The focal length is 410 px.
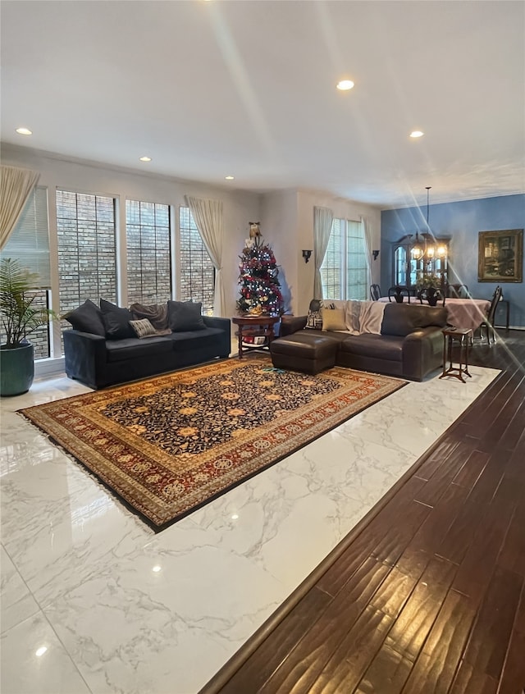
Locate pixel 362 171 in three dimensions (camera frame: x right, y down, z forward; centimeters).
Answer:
(155, -270, 632)

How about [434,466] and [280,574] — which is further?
[434,466]

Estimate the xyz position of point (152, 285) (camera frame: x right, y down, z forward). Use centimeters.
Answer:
(-179, -99, 665)

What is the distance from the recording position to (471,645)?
5.14ft

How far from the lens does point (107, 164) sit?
5.76 meters

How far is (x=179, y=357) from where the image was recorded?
5625 millimetres

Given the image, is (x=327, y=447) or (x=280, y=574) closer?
(x=280, y=574)

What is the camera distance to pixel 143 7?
235cm

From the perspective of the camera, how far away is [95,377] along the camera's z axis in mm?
4707

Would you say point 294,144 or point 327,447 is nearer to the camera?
point 327,447

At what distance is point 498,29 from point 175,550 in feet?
12.0

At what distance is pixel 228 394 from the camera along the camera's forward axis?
4516 millimetres

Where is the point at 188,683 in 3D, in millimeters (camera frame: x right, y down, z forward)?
(-258, 1172, 1429)

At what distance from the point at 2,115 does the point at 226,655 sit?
4.81 m

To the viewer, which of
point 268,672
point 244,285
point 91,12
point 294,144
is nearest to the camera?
point 268,672

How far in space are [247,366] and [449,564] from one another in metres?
4.02

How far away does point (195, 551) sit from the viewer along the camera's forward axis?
2.08 metres

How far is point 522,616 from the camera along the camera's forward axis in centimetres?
170

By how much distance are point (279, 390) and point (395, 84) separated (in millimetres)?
3049

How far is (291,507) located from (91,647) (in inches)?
48.1

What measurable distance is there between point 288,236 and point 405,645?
7077mm

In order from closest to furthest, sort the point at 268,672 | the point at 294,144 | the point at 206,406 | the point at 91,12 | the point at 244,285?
the point at 268,672 → the point at 91,12 → the point at 206,406 → the point at 294,144 → the point at 244,285

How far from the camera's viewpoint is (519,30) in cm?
264
